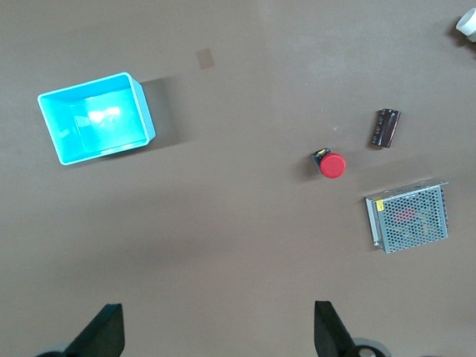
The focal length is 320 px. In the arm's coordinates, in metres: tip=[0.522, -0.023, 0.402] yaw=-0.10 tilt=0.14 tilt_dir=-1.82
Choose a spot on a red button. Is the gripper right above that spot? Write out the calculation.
Red button: pixel (333, 163)
Where the gripper would land: (239, 171)
Error right in the picture ≈ 0.143 m
Error up in the picture ≈ 0.024 m
Picture right, in the arm's axes = (cos(yaw), sin(yaw)) = (cos(-0.10), sin(-0.10)) = (0.995, -0.100)
Picture up, in the arm's axes = (-sin(yaw), cos(yaw)) = (0.100, 0.995)
Move = error right × picture right + error up × picture up = 0.143 × (0.995, -0.100) + 0.024 × (0.100, 0.995) = (0.145, 0.010) m
Goal = tip + move = (0.522, -0.023) + (0.145, 0.010) = (0.667, -0.013) m
Distance to move = √(0.145² + 0.010²) = 0.145 m
Lined up (within 0.02 m)? 0.145 ≥ 0.02, so no
